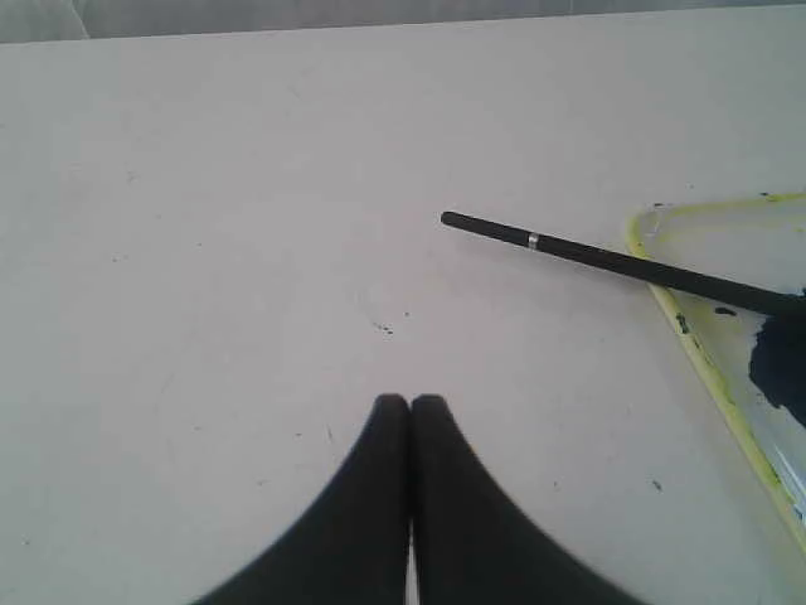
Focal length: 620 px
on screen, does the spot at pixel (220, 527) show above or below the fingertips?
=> The spot at pixel (220, 527) appears below the fingertips in the camera image.
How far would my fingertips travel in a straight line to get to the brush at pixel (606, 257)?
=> The gap is 24.2 centimeters.
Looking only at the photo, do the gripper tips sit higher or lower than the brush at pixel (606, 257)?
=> The gripper tips are lower in the photo.
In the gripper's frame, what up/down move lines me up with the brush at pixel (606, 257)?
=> Shift 3.7 centimeters down.
